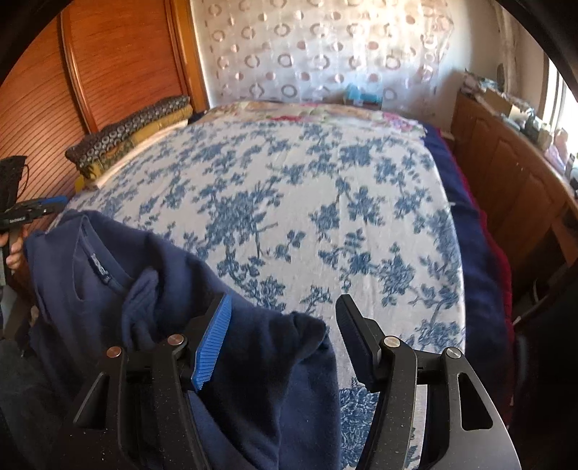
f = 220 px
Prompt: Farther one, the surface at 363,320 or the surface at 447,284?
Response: Looks like the surface at 447,284.

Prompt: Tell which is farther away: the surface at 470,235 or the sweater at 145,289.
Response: It would be the surface at 470,235.

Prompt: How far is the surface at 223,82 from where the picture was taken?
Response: The camera is 183.1 cm from the surface at 223,82.

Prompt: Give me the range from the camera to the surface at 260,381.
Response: Maybe 11.0 cm.

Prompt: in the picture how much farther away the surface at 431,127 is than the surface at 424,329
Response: By about 91.1 cm.

